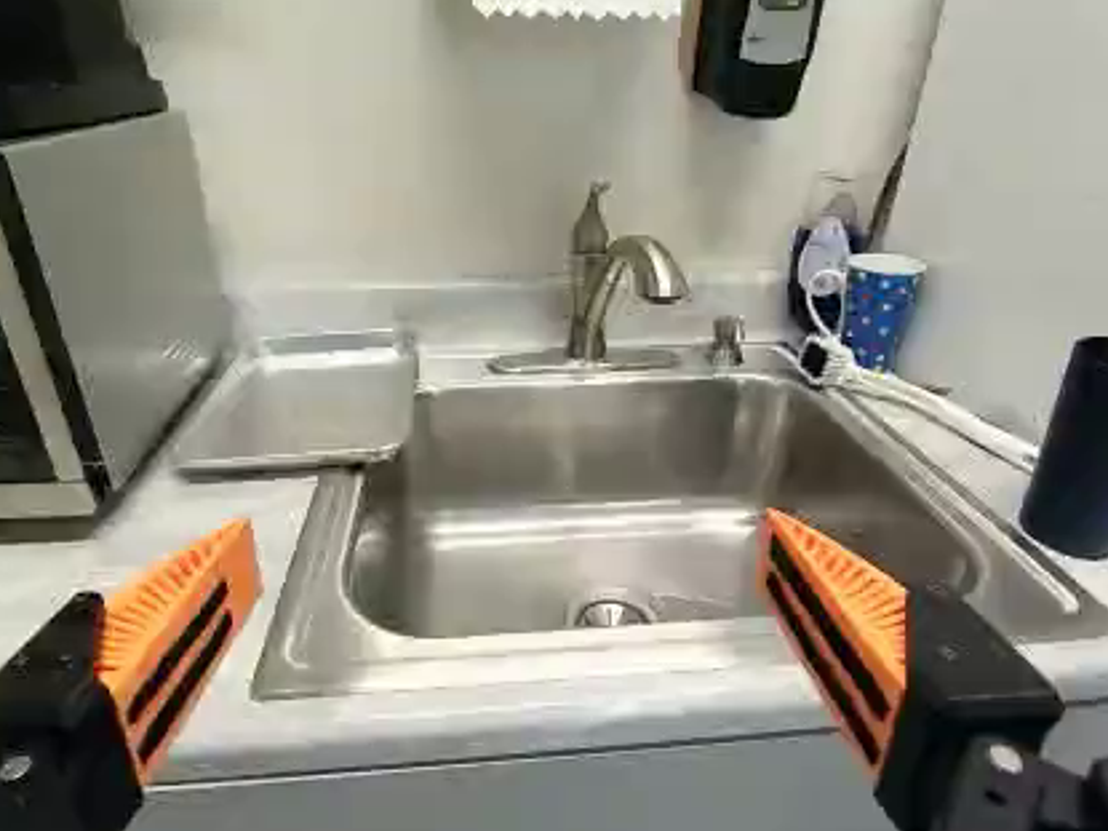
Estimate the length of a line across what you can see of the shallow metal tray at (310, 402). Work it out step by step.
Actual size ≈ 23.9 cm
Edges: (198, 408), (412, 398)
Size in the image = √((412 - 198)² + (408 - 398)²) = 214 px
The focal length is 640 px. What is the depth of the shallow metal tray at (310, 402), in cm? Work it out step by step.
Depth = focal length × actual size / size in the image = 640 × 23.9 / 214 = 71.5 cm
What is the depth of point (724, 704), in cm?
41.9
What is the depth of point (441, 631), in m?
0.72
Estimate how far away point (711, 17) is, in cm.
76.0
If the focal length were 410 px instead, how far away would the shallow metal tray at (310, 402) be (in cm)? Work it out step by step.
Depth = focal length × actual size / size in the image = 410 × 23.9 / 214 = 45.8 cm
